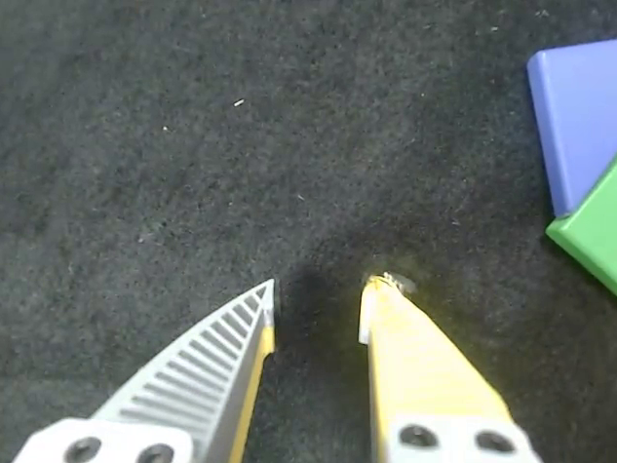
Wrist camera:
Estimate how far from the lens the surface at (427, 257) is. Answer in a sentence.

Looking through the camera, the surface at (427, 257) is about 13.4 cm away.

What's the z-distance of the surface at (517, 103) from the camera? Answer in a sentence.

The depth of the surface at (517, 103) is 13.2 cm.

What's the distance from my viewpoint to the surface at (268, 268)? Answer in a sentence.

The scene depth at the surface at (268, 268) is 13.6 cm.

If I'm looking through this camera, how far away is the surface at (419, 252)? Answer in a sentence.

Seen from the camera, the surface at (419, 252) lies at a depth of 13.4 cm.

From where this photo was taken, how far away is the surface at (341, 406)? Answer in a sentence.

Judging by eye, the surface at (341, 406) is 13.6 cm from the camera.

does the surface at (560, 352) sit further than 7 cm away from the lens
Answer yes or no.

Yes.

